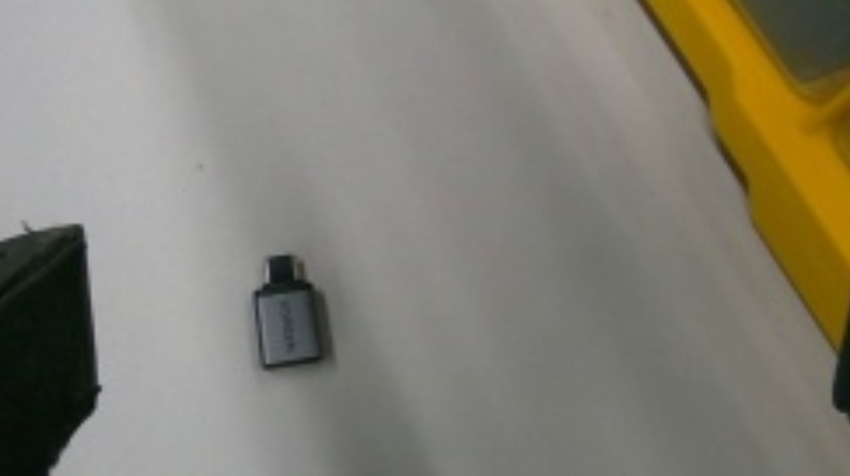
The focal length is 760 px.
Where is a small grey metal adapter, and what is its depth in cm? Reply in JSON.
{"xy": [288, 316], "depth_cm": 17.8}
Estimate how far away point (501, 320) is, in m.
0.19
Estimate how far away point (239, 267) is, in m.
0.19
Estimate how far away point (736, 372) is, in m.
0.19
